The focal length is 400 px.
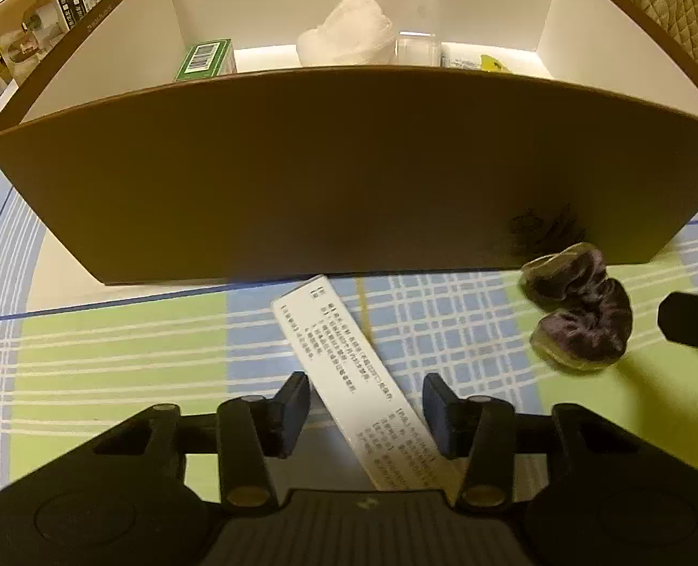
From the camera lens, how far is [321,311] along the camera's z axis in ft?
0.657

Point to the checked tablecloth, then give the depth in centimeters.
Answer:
(108, 361), 18.7 centimeters

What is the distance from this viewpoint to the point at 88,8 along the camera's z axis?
10.65 inches

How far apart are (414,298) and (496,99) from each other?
0.373 feet

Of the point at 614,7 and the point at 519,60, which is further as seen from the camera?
the point at 519,60

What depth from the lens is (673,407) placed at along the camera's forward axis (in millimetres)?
165

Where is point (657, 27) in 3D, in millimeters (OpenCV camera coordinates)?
(188, -161, 156)

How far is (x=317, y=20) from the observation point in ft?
0.972

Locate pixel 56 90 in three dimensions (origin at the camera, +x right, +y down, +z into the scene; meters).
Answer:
(-0.146, -0.095, 0.144)

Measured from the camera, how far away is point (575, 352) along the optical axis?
0.526 feet

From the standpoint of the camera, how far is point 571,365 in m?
0.166

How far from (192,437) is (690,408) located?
24.9 centimetres

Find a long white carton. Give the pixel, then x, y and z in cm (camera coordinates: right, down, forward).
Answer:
[363, 380], at (0.6, 4.5, 18.3)

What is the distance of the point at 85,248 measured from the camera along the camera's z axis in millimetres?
169

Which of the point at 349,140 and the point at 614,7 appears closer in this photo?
the point at 349,140

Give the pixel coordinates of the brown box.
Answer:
(357, 173)

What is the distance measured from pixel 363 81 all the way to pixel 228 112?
4.1 cm

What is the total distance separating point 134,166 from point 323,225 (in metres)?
0.080

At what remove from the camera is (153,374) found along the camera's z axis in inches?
7.26

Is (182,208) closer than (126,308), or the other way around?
(182,208)
